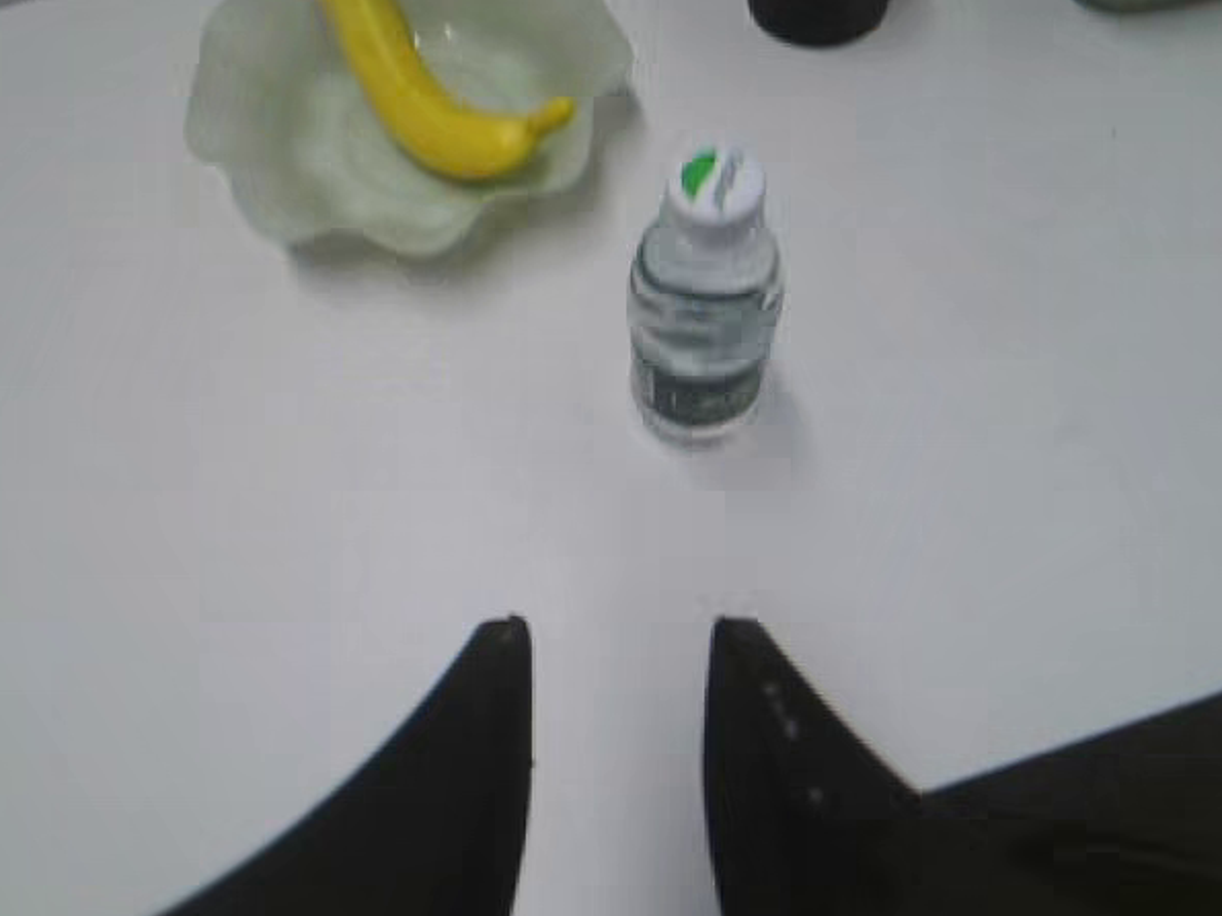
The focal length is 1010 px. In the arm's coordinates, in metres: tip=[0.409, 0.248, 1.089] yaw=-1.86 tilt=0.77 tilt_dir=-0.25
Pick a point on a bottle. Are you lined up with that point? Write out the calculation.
Bottle: at (703, 327)
Where the gripper would land, going straight down: (633, 799)
Error right in the picture ≈ 0.028 m
Error up in the picture ≈ 0.152 m
Picture right, in the arm's axes = (cos(yaw), sin(yaw)) = (cos(-1.86), sin(-1.86)) = (-0.285, -0.958)
Picture up, in the arm's axes = (-sin(yaw), cos(yaw)) = (0.958, -0.285)
Move = error right × picture right + error up × picture up = 0.028 × (-0.285, -0.958) + 0.152 × (0.958, -0.285) = (0.138, -0.070) m
Goal = tip + move = (0.409, 0.248) + (0.138, -0.070) = (0.547, 0.178) m
Distance to move = √(0.138² + (-0.070)²) = 0.155 m
Lined up (within 0.02 m)? 0.155 ≥ 0.02, so no
